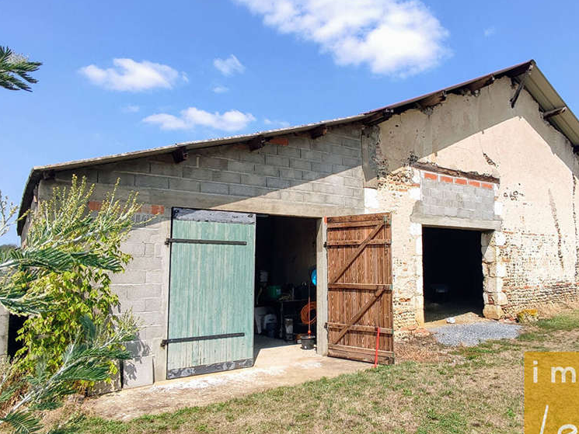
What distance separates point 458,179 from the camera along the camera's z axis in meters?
9.77

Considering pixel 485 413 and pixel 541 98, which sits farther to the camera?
pixel 541 98

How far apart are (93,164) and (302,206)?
310 cm

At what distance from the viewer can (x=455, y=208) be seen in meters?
9.64

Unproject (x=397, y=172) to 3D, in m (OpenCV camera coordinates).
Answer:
(2.18, -0.88, 8.78)

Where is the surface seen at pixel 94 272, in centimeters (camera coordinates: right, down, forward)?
(-229, 66, 561)

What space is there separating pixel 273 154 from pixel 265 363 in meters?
3.31

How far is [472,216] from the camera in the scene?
9.95 meters

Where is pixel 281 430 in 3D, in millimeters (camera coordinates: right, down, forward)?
(-62, 2029, 4226)

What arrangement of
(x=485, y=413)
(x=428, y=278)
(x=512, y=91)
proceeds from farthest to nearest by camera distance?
1. (x=428, y=278)
2. (x=512, y=91)
3. (x=485, y=413)

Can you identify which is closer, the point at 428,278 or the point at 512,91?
the point at 512,91

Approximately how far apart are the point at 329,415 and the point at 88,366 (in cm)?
353

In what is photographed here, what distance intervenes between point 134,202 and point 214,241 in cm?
121

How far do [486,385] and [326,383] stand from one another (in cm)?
202

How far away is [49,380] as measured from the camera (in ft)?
4.82

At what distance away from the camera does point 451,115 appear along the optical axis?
9.80 m

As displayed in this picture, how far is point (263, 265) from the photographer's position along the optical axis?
39.6 ft

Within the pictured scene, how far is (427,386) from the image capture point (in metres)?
5.38

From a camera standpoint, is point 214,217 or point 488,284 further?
point 488,284

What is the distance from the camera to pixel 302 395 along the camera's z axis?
5.24 m

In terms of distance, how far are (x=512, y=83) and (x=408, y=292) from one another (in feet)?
21.6

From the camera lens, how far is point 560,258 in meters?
11.9

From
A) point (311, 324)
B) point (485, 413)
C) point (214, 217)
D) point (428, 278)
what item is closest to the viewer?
point (485, 413)
